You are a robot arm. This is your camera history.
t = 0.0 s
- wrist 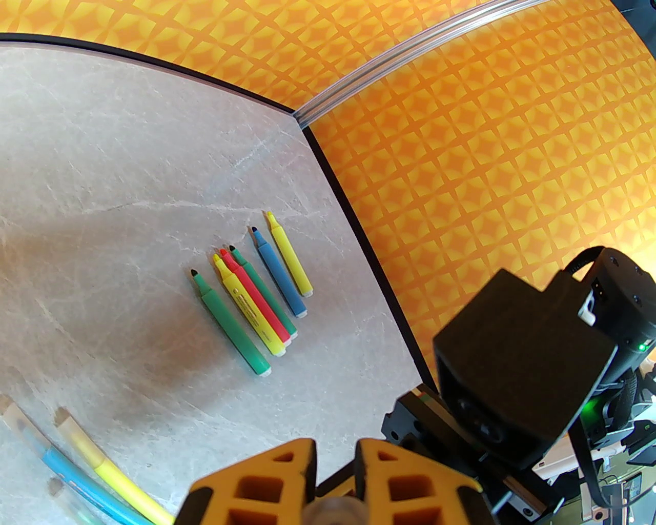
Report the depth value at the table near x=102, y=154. 25.9 cm
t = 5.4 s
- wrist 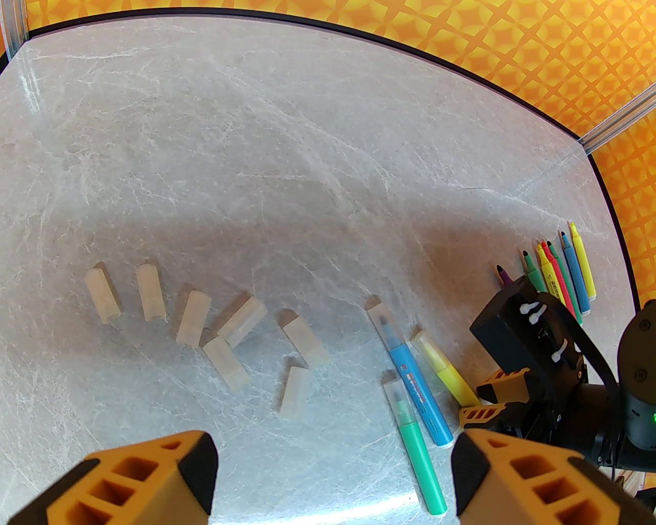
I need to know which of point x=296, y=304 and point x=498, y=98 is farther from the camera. point x=498, y=98
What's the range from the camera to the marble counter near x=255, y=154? 27.5 cm
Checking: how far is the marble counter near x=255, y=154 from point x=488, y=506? 28.4 cm
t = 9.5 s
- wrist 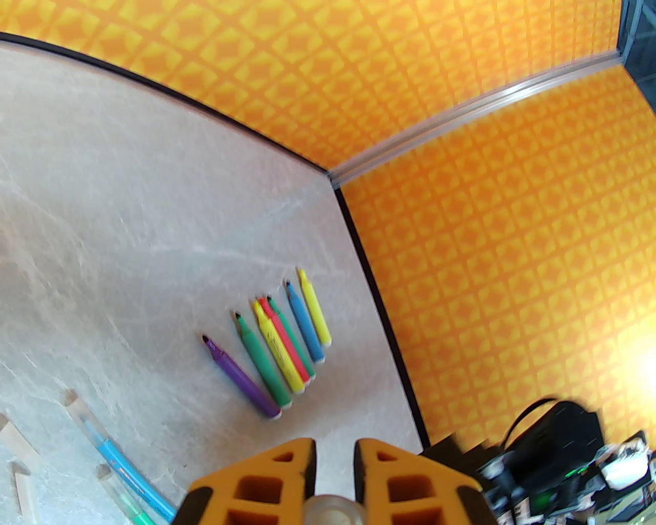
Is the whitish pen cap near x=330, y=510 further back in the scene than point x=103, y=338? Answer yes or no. no
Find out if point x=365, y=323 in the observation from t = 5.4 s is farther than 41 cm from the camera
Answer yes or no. no
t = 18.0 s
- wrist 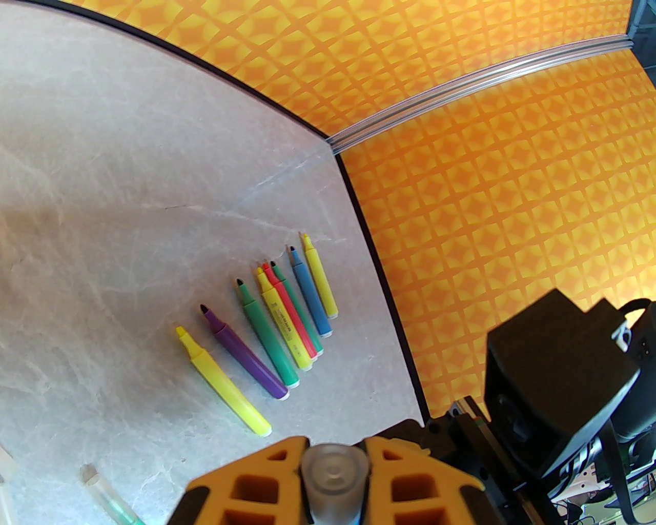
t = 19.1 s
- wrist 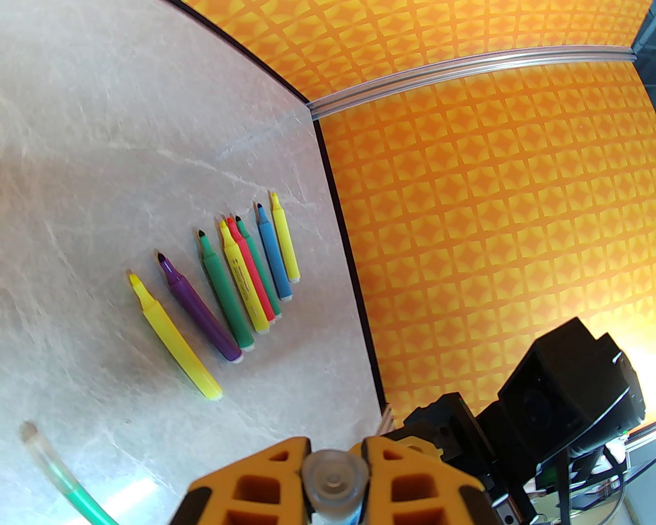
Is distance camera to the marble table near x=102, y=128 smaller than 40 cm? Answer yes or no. yes
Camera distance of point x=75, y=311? 17.0 cm
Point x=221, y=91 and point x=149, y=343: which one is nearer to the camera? point x=149, y=343
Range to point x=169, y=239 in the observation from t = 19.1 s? 26.7 cm
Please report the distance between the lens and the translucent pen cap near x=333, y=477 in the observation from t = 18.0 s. 6.7 cm
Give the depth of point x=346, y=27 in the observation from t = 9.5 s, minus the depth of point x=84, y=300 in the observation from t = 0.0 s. 21.4 cm
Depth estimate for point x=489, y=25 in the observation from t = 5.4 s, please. 37.6 cm
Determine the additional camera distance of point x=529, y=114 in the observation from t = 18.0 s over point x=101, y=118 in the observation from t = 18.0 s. 38.0 cm
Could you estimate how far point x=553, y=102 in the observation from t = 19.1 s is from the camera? 57.6 cm
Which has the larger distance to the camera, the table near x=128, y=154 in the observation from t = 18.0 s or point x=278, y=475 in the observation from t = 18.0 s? the table near x=128, y=154 in the observation from t = 18.0 s
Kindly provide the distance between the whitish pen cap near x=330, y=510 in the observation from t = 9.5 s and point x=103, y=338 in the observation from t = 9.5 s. 24.7 cm
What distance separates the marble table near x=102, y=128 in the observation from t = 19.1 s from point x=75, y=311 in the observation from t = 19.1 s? 14.3 cm
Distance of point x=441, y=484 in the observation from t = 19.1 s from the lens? 6.2 cm
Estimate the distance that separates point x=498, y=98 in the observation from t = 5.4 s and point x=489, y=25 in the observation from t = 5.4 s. 13.6 cm
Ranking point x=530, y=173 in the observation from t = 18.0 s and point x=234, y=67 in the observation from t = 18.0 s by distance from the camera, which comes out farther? point x=530, y=173 in the observation from t = 18.0 s
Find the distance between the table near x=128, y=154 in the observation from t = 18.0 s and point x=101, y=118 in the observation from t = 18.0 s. 4.7 cm
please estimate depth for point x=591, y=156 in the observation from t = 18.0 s 55.0 cm
